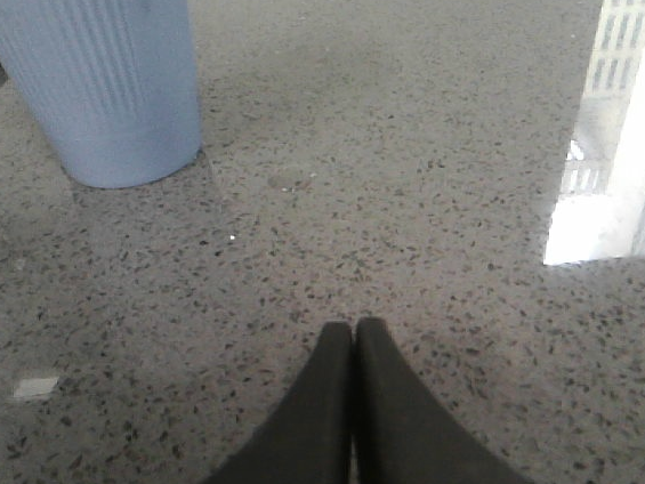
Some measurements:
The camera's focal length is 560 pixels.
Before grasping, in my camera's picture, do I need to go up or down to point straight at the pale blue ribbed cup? Up.
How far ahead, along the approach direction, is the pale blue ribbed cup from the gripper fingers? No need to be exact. About 0.10m.
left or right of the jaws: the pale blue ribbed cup Left.
